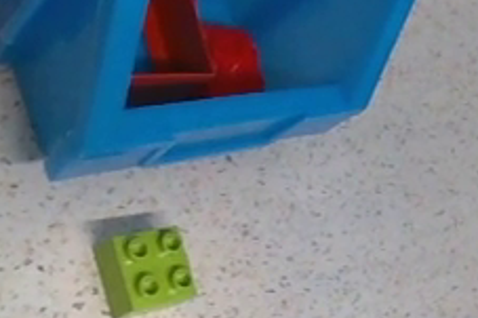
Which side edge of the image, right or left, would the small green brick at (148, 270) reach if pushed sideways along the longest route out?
right

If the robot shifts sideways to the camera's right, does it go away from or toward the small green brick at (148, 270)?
away from

